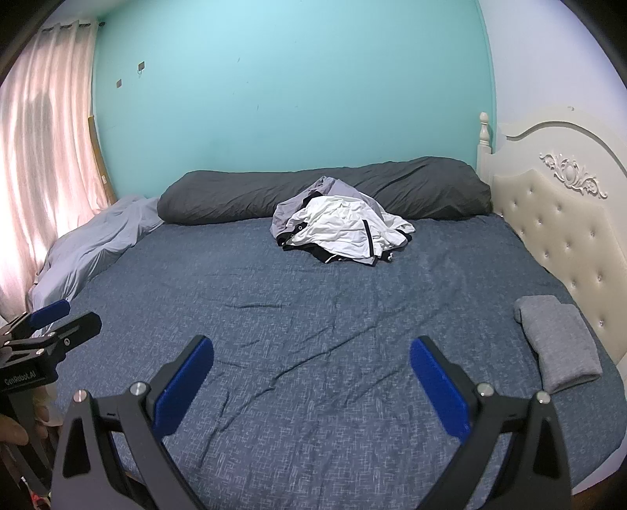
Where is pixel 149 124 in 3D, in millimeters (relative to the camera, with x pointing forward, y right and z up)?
(1191, -1152, 1027)

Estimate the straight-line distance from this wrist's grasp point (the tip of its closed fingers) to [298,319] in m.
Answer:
0.503

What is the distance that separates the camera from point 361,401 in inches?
16.67

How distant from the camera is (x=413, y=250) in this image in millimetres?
853

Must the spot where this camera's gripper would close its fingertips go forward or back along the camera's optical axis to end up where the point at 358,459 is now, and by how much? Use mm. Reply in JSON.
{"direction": "forward", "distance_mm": 186}

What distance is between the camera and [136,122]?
1176 mm

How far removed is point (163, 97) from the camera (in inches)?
42.72

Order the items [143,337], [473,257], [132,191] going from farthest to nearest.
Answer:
1. [132,191]
2. [473,257]
3. [143,337]

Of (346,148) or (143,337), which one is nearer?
(143,337)

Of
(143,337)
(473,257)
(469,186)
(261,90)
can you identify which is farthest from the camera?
(261,90)

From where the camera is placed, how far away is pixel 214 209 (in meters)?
1.132

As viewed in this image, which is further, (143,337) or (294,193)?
(294,193)

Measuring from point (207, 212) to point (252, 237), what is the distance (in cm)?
33.4

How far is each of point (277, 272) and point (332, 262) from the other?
19.2 centimetres

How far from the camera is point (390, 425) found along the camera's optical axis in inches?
14.34

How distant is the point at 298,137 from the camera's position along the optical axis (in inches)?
47.62

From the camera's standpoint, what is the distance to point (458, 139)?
41.48 inches

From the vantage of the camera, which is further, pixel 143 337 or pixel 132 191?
pixel 132 191

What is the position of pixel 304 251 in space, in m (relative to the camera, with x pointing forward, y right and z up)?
(0.911, -0.024, 0.067)

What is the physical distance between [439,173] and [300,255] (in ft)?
2.632

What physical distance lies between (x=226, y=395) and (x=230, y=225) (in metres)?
0.877

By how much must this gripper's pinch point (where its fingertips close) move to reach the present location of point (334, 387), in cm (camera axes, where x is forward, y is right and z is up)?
(33.0, 4.9, -21.0)

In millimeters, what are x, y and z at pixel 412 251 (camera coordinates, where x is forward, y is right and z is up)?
(847, 383, 65)

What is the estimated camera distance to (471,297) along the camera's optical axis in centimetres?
61.0

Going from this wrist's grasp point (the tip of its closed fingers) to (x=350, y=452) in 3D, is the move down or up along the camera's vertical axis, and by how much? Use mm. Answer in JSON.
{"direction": "down", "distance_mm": 285}

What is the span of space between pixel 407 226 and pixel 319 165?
624 millimetres

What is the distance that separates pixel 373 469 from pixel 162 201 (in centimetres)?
148.5
